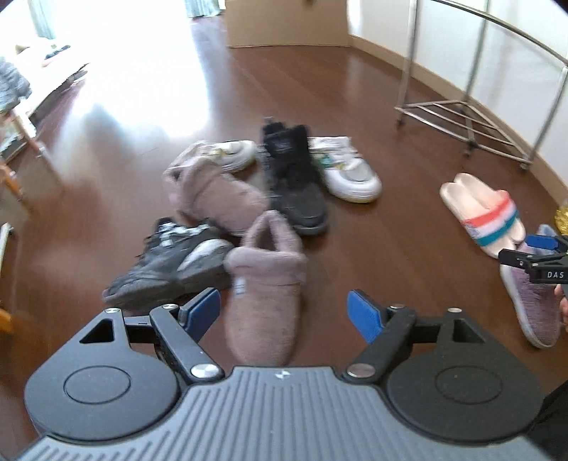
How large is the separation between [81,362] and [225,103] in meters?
1.003

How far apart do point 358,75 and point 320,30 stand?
0.556 metres

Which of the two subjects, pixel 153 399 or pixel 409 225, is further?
pixel 409 225

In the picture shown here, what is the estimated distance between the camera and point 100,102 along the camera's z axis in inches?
47.43

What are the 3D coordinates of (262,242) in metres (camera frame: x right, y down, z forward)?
(-0.040, 0.017, 0.460)

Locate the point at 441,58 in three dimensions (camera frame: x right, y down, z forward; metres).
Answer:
(0.634, -0.706, 0.774)

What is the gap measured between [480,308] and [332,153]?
18.19 inches

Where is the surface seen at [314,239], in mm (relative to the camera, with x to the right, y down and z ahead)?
(58, 16, 534)

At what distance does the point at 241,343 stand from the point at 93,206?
0.648m

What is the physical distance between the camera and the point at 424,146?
2.228 ft

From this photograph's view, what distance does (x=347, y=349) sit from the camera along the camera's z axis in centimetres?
40.7

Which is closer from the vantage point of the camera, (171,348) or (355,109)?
(171,348)

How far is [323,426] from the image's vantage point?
4.3 centimetres

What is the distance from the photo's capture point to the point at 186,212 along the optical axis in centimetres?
55.6

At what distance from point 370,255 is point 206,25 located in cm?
296.0

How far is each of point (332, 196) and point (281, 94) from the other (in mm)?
536

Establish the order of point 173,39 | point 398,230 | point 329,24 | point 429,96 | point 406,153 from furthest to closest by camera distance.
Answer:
point 173,39, point 329,24, point 429,96, point 406,153, point 398,230

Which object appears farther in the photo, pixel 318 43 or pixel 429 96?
pixel 318 43

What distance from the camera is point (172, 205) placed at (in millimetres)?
625

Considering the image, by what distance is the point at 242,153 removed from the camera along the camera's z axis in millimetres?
643

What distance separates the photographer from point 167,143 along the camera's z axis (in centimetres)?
79.0

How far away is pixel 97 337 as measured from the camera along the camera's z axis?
7.2 cm

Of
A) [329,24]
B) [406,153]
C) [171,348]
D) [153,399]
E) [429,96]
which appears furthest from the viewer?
[329,24]
